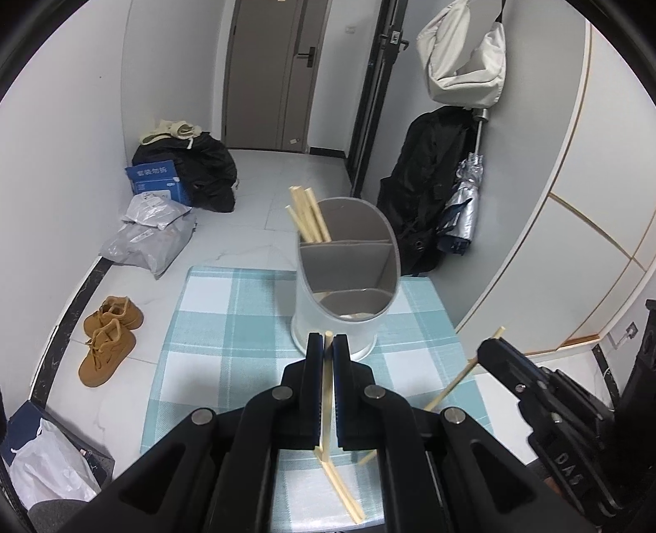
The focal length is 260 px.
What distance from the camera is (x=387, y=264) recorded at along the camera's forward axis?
0.29 m

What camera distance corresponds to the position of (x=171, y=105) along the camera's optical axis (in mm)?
1191

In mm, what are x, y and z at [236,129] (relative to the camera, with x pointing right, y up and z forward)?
(-894, 1366, 2174)

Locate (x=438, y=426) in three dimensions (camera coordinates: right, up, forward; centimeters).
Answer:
(3.3, -4.7, 6.1)

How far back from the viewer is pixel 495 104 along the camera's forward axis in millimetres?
397

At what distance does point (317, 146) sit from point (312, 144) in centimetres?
4.9

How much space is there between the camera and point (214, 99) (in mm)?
1876

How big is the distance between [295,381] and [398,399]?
0.04 m

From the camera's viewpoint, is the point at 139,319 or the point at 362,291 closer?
the point at 362,291

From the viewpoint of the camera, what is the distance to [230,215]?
52.44 inches

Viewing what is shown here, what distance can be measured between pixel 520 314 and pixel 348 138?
2.27 meters

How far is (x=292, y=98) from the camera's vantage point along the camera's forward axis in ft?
6.62

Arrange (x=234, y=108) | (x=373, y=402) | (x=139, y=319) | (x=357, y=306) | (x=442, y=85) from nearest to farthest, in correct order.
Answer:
(x=373, y=402) < (x=357, y=306) < (x=442, y=85) < (x=139, y=319) < (x=234, y=108)

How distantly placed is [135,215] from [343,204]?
44.75 inches

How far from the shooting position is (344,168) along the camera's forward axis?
220.5 centimetres

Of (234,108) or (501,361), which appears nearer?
(501,361)

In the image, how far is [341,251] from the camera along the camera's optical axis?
275 millimetres

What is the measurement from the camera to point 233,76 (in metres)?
1.80

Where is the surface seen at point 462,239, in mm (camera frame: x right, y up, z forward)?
(279, 60, 484)

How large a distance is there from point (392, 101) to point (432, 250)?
2.842 feet

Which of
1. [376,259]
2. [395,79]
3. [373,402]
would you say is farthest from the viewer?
[395,79]

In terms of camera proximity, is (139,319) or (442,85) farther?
(139,319)

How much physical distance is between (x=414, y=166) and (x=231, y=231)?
3.239ft
